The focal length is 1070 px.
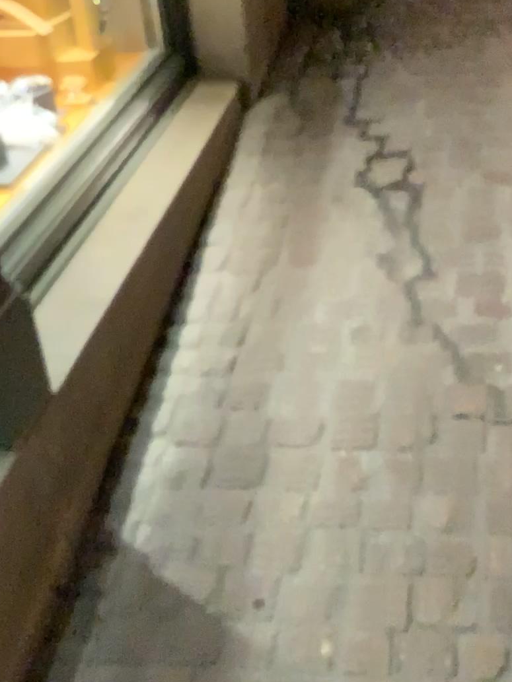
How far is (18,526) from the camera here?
5.18 ft

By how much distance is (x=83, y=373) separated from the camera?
6.13ft

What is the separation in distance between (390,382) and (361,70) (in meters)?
1.65

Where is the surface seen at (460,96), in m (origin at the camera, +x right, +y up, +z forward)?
(0.60, 0.72, 3.21)

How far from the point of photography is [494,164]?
9.23 ft

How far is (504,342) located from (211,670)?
0.96 m

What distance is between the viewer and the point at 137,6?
3.12m

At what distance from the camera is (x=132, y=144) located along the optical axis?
2739 mm

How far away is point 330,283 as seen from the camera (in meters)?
2.41

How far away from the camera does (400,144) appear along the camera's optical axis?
9.71 feet

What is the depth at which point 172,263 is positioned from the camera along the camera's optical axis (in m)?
2.50

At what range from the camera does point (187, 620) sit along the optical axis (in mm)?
1622

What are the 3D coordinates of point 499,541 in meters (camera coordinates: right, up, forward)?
(0.39, -0.32, 1.68)

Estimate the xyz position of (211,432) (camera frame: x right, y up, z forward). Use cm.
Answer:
(-8, -17, 201)
